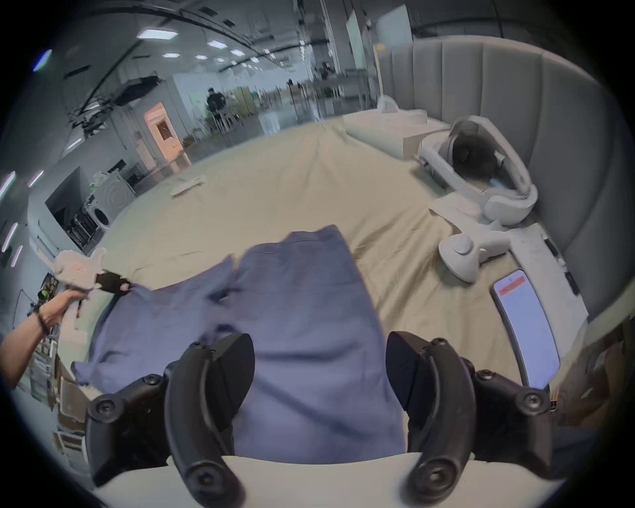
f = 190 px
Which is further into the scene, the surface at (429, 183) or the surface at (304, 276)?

The surface at (429, 183).

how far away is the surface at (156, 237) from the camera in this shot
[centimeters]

40.5 cm.

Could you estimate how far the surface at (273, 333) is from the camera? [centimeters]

19.7 cm.

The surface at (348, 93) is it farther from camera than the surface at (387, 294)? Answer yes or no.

Yes.

